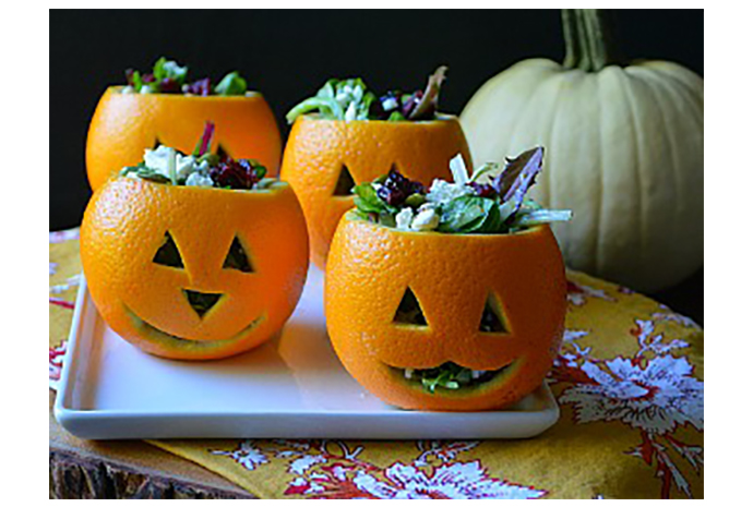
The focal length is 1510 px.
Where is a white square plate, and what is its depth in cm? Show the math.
Position in the image: (251, 390)
Edge pixels: (63, 373), (557, 417)
Apparent span = sqrt((557 - 63)^2 + (417 - 373)^2) = 496 px
Actual span ≈ 17.4 cm
Distance from the camera = focal length * actual span / apparent span = 1510 * 17.4 / 496 = 53.0 cm
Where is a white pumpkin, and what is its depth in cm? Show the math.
Position in the image: (605, 154)
Edge pixels: (537, 60), (692, 272)
Apparent span = sqrt((692 - 537)^2 + (272 - 60)^2) = 263 px
Actual span ≈ 13.1 cm
Distance from the camera = focal length * actual span / apparent span = 1510 * 13.1 / 263 = 75.2 cm
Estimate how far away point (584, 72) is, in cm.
77.5
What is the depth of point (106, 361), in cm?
56.1
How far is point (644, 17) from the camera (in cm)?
91.7
